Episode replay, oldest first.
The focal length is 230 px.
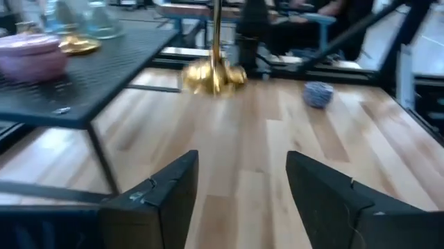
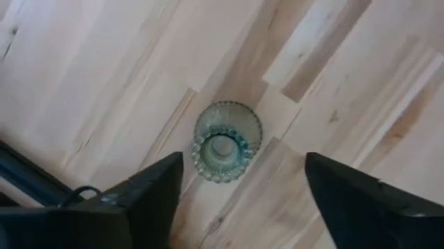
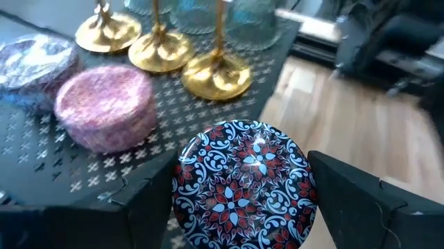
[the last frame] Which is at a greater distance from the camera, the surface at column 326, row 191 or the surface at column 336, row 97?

the surface at column 336, row 97

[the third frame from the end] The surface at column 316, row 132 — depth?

42.0 cm

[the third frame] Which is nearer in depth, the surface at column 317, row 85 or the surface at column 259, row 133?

the surface at column 259, row 133

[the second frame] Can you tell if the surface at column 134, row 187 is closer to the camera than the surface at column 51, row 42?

yes

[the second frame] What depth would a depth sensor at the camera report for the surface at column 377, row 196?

6.4 cm

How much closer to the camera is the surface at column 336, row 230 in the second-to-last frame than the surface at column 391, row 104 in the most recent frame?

30.4 cm

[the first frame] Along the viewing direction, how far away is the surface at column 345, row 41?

53.4 cm

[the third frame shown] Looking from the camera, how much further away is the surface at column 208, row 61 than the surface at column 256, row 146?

10.5 cm

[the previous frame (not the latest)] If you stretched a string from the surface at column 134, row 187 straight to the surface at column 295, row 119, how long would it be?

10.1 cm

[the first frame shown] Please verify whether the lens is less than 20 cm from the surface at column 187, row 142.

no

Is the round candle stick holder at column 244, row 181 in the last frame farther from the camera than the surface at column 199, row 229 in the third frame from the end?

no

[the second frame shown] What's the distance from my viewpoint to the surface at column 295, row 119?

13.7 cm

